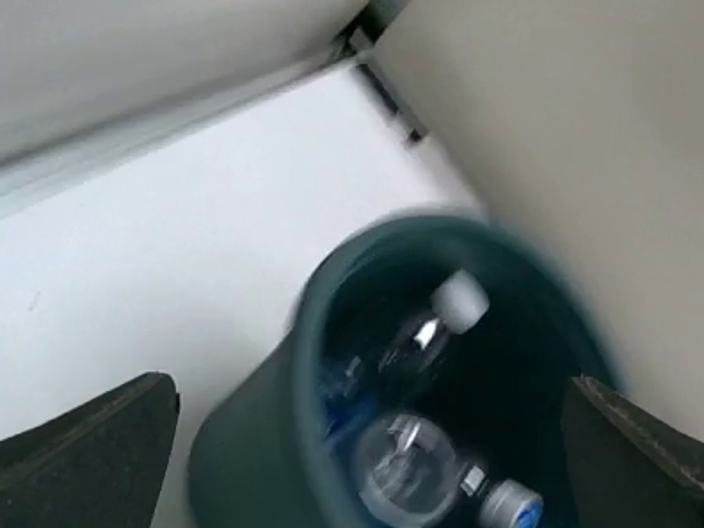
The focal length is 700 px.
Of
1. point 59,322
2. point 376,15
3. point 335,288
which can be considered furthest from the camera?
point 376,15

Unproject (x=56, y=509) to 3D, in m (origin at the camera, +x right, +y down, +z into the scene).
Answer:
(-0.042, 0.035, 0.100)

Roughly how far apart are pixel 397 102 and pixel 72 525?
0.718 m

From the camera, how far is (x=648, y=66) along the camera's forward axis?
0.628 metres

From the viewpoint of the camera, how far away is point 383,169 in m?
0.730

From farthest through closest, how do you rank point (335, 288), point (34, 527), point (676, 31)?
point (676, 31), point (335, 288), point (34, 527)

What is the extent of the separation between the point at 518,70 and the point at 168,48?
1.130ft

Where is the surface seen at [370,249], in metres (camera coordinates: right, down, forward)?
(0.010, -0.007, 0.357)

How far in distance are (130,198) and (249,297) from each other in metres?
0.123

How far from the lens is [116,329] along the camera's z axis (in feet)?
1.705

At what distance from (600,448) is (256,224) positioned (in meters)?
0.523

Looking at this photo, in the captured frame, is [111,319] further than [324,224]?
No

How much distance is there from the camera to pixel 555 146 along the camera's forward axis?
0.722 m

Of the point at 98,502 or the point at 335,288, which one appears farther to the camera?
the point at 335,288

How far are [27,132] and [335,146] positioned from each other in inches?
11.16

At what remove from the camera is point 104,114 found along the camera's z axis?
0.583 meters

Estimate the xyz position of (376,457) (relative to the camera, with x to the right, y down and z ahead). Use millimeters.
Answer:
(15, 120, 425)

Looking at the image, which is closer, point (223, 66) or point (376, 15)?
point (223, 66)

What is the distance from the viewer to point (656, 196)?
2.217 feet

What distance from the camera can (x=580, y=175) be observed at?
71.8cm

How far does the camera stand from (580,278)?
0.774 meters

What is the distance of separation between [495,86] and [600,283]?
0.799 feet

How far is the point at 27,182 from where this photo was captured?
0.533 metres
